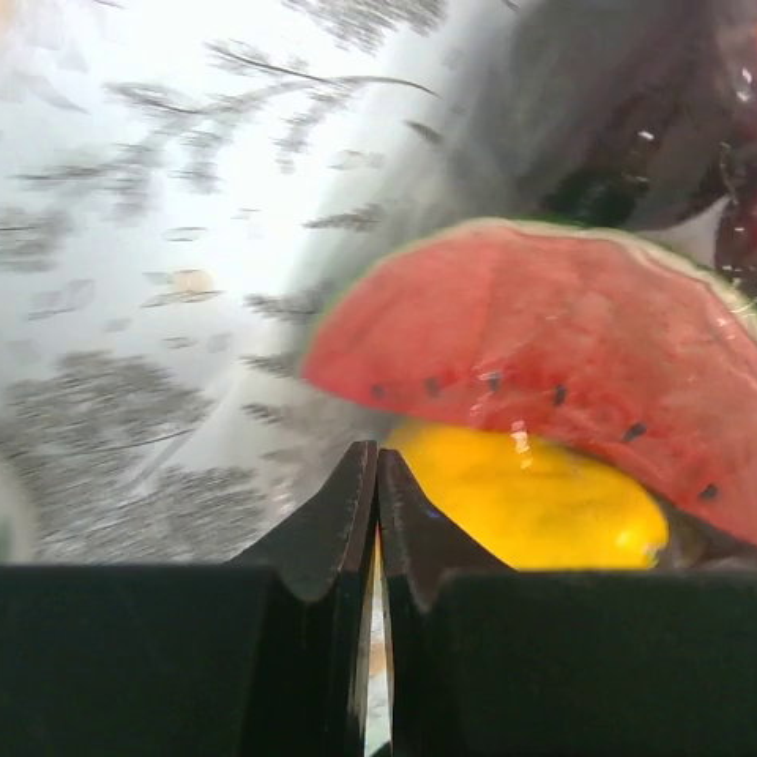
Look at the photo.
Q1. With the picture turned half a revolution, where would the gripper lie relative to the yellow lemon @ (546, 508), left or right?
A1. right

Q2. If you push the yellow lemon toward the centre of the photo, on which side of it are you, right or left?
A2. right

